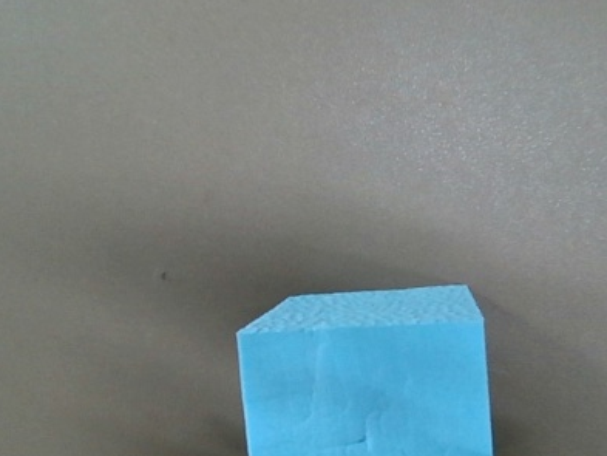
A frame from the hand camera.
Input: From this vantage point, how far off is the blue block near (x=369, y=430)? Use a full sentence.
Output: From the lens, the blue block near (x=369, y=430) is about 131 millimeters away.
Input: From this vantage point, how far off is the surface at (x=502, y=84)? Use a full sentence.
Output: From the lens, the surface at (x=502, y=84) is about 182 millimeters away.
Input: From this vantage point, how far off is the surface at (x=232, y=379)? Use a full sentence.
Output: From the lens, the surface at (x=232, y=379) is about 204 millimeters away.
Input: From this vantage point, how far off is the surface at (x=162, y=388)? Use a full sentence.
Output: From the lens, the surface at (x=162, y=388) is about 209 millimeters away.
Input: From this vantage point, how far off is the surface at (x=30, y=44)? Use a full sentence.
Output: From the lens, the surface at (x=30, y=44) is about 210 millimeters away.
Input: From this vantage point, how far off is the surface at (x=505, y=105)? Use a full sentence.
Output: From the lens, the surface at (x=505, y=105) is about 182 millimeters away.
